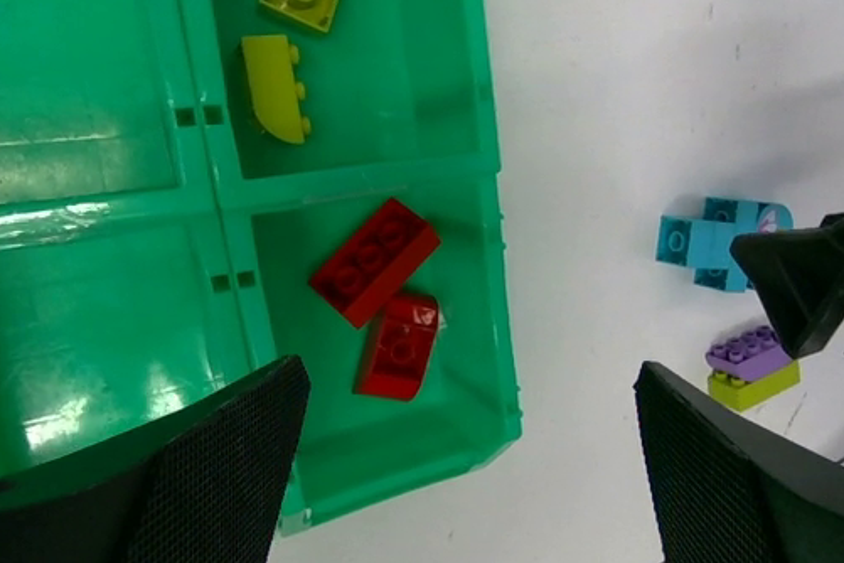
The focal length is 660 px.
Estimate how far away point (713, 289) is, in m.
0.487
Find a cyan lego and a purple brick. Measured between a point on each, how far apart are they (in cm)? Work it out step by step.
Cyan lego: at (689, 243), depth ≈ 43.4 cm
Purple brick: at (753, 354), depth ≈ 47.7 cm
Offset in the image plane ≈ 9.8 cm
Depth offset = 47.7 - 43.4 = 4.3 cm
Total distance = sqrt(offset in the image plane^2 + depth offset^2) = sqrt(9.8^2 + 4.3^2) = 10.7 cm
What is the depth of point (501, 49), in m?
0.376
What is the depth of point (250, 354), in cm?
26.8
